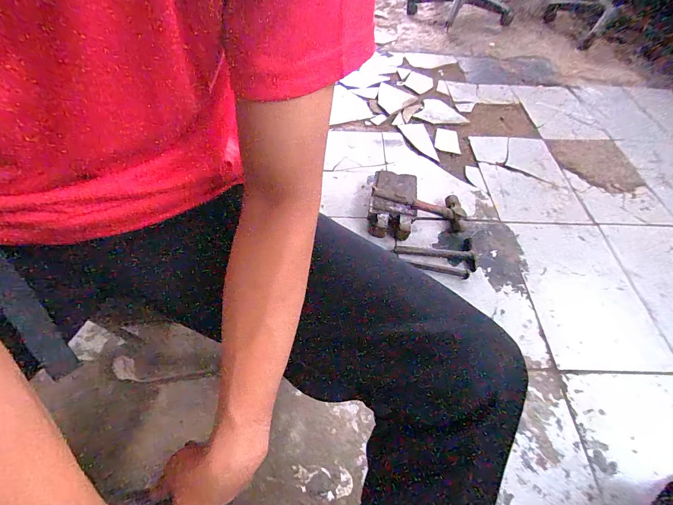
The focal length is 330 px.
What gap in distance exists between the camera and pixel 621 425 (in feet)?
1.996

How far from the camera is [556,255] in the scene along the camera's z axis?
2.918 ft

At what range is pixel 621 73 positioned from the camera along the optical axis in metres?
1.243

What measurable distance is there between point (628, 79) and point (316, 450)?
1.630 meters

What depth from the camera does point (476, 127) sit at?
1.174 meters

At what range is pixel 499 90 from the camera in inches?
51.41

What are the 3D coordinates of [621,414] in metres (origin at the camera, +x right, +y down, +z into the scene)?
(0.536, 0.305, 0.616)

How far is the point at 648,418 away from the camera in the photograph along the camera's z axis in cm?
61.0

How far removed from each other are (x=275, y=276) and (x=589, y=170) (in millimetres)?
1282

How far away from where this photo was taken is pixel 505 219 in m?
0.945

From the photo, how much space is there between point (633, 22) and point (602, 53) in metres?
0.139

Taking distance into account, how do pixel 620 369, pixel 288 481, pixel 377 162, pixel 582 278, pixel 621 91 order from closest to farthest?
pixel 288 481 → pixel 620 369 → pixel 582 278 → pixel 377 162 → pixel 621 91

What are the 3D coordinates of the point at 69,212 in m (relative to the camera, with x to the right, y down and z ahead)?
(-0.225, -0.034, 0.276)

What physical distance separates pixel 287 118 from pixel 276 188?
2.11 inches

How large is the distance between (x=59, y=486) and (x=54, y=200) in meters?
0.207

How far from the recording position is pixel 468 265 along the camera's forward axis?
0.829 meters

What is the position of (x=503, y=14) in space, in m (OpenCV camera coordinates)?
(0.828, -1.180, 1.623)

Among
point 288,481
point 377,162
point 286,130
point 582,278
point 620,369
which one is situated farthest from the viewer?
point 377,162

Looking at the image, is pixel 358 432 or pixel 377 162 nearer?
pixel 358 432

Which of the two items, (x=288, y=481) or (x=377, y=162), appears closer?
(x=288, y=481)

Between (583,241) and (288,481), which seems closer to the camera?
(288,481)

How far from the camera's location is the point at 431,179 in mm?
1014

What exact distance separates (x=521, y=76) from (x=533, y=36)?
45.9cm
